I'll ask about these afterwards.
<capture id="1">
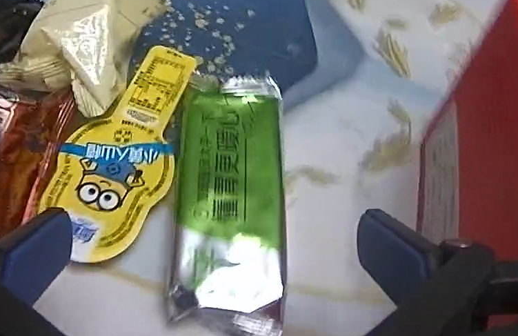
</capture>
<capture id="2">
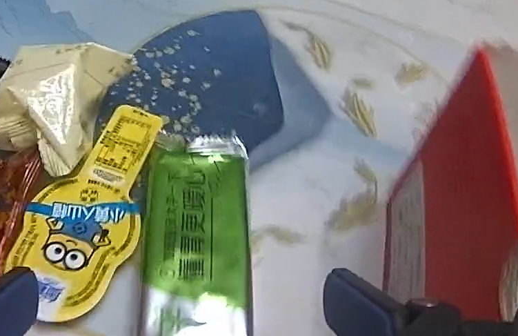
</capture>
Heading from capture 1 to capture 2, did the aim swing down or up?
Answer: up
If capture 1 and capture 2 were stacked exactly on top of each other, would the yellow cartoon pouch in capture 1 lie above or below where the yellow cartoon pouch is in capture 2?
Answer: above
